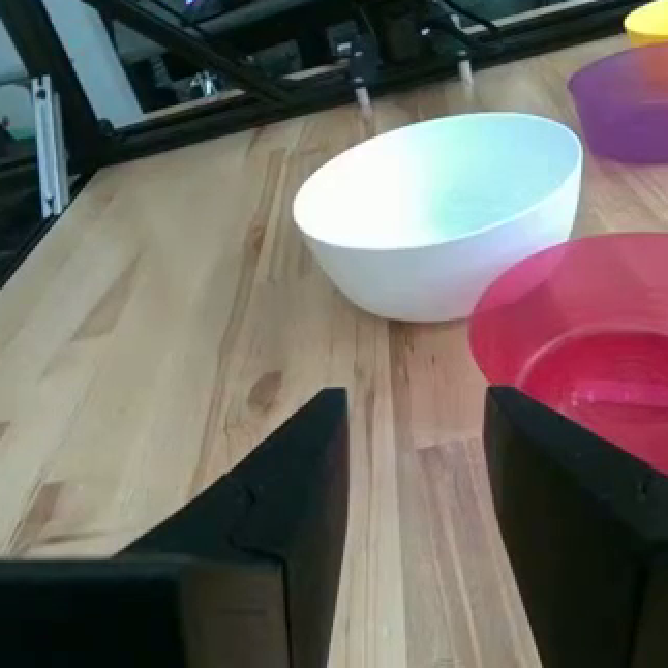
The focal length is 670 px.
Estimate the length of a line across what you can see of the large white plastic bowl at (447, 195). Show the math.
Actual size ≈ 15.1 cm
Edge pixels: (333, 281), (566, 126)
Size in pixels = √((566 − 333)² + (281 − 126)²) = 280 px
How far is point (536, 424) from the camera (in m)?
0.089
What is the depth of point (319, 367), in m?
0.347
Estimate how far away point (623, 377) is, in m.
0.284
